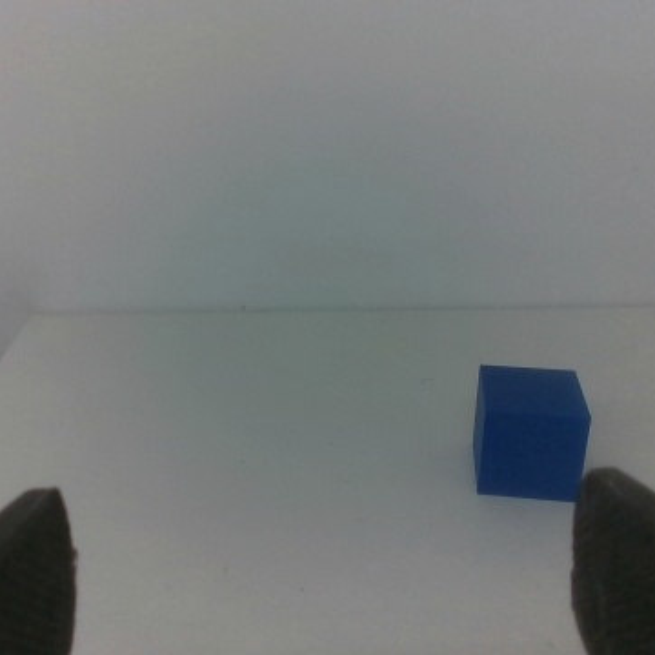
Along the viewing direction, how far away is the blue cube seen at (532, 419), in millimeters?
=> 406
Before I pick it up, is the blue cube seen at (532, 419) wider than 40mm? Reply YES or NO.
=> YES.
